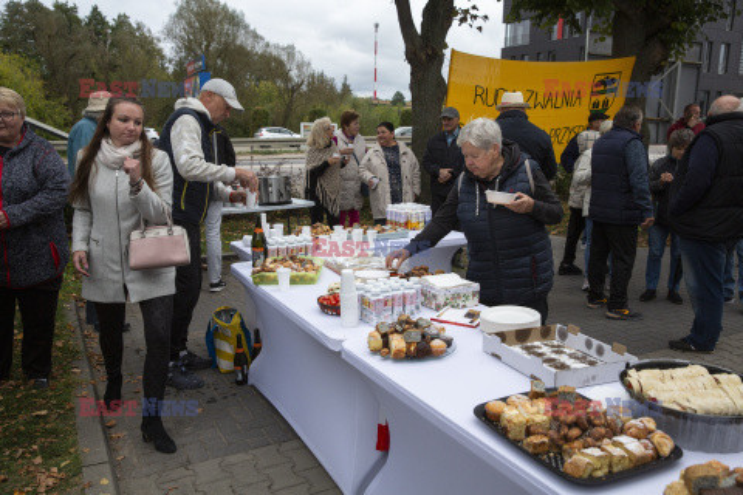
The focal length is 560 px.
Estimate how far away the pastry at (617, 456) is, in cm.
138.9
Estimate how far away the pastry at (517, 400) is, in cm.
171.4
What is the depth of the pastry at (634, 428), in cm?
151.5
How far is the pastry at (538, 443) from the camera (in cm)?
147.6
